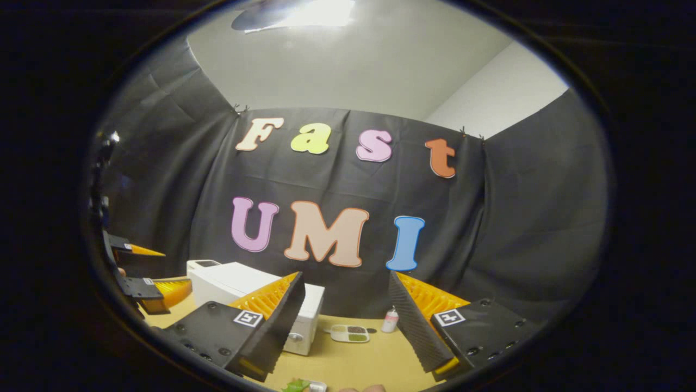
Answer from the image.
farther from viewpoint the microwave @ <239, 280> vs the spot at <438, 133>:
spot at <438, 133>
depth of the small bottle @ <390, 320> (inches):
21.8
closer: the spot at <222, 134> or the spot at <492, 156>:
spot at <492, 156>
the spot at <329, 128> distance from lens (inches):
37.0
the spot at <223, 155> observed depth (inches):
35.5
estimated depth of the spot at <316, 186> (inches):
32.8
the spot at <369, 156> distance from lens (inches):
34.6
